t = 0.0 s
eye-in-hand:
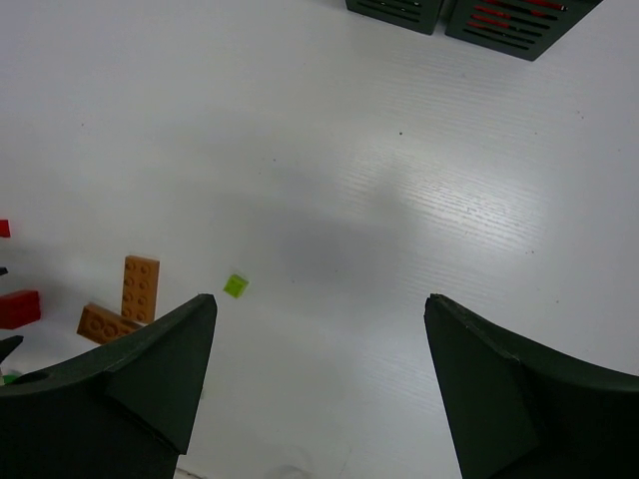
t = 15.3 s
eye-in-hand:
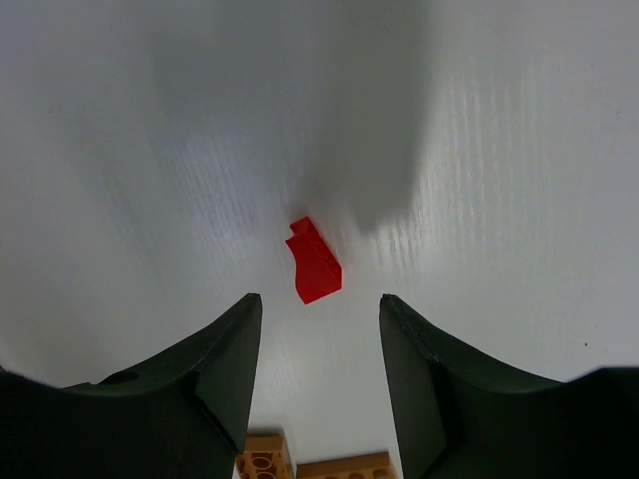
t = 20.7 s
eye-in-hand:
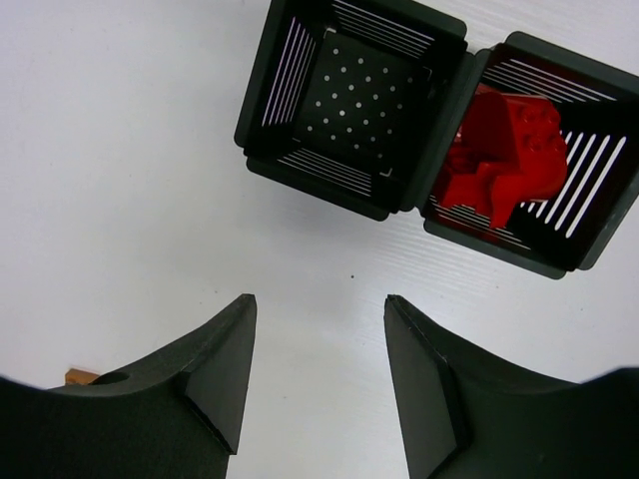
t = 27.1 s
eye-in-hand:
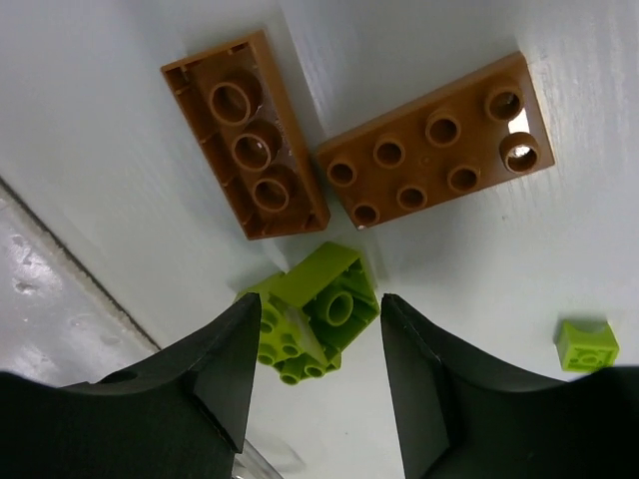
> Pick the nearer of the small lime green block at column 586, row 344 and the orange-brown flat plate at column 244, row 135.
The orange-brown flat plate sits closer.
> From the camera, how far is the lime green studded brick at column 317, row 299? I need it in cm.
The camera is 14.3 centimeters from the lime green studded brick at column 317, row 299.
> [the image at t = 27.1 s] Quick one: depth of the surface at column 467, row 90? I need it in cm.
10.1 centimeters.
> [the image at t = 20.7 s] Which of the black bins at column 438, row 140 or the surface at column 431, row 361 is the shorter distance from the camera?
The surface at column 431, row 361, I think.
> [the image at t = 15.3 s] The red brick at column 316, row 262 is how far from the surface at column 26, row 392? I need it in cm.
About 13.2 centimeters.
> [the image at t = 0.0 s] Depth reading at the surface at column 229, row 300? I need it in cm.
It's 37.6 centimeters away.
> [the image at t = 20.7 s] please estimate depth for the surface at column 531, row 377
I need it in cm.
Maybe 6.9 centimeters.
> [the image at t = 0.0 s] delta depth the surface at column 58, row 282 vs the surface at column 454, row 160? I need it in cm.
7.5 centimeters.
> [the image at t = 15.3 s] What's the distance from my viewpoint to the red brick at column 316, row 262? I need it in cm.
Roughly 16.6 centimeters.
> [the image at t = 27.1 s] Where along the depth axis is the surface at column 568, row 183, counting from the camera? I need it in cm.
I'd estimate 11.9 centimeters.
